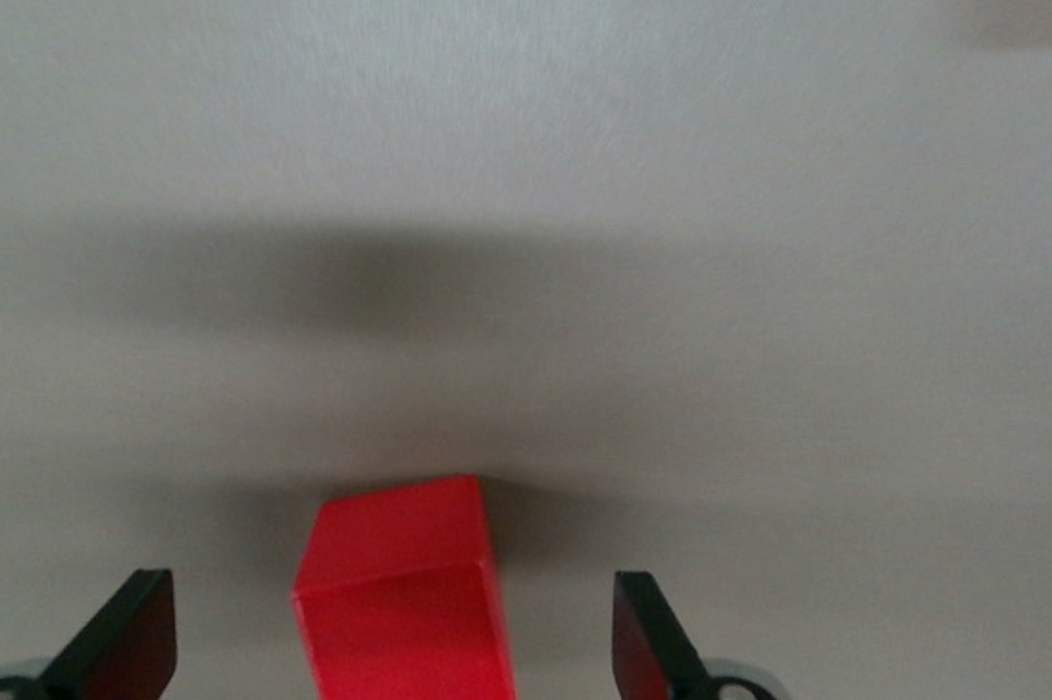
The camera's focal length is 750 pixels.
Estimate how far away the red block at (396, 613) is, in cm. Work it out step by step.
Actual span ≈ 5.0 cm
Edges: (300, 632), (498, 594)
Apparent span = sqrt((498 - 300)^2 + (632 - 594)^2) = 202 px
Distance from the camera = focal length * actual span / apparent span = 750 * 5.0 / 202 = 18.6 cm
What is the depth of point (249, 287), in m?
0.213
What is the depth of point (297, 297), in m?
0.214
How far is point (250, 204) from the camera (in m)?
0.207
